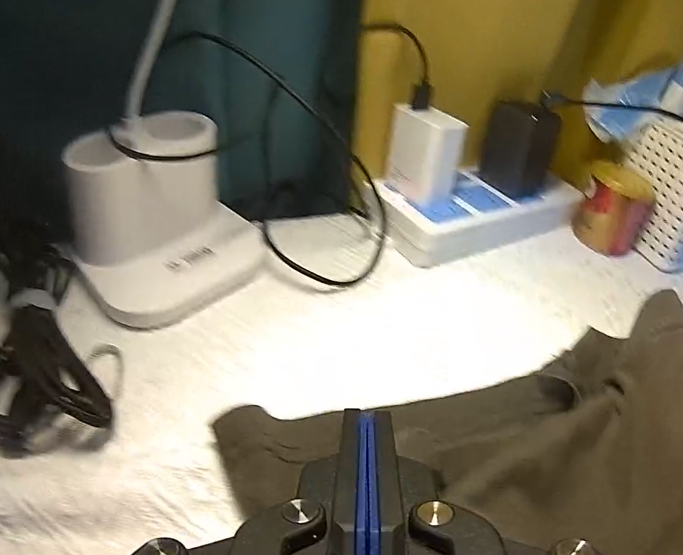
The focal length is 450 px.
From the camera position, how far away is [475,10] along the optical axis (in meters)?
0.240

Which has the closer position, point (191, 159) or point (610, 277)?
point (191, 159)

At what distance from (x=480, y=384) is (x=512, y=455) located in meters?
0.060

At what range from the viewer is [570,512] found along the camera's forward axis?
0.135 m

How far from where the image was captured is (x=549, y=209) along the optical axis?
0.319 m

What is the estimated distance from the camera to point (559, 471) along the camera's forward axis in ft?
0.485

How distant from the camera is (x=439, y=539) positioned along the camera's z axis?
67mm

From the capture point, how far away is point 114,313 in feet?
0.673

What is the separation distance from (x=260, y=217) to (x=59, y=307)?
0.470 feet

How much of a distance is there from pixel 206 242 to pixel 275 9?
0.140 m

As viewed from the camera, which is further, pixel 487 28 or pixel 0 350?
pixel 487 28

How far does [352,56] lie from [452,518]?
0.852 feet

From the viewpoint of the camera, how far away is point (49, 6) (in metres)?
0.155

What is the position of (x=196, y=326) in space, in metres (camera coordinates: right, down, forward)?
(-0.073, 0.024, 0.215)

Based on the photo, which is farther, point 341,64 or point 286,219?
point 286,219

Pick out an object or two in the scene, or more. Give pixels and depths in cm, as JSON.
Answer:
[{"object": "teal wall", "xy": [44, 11], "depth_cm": 15.6}]

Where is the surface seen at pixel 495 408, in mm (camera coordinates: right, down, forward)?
(64, 54, 173)

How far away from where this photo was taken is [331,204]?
1.037ft
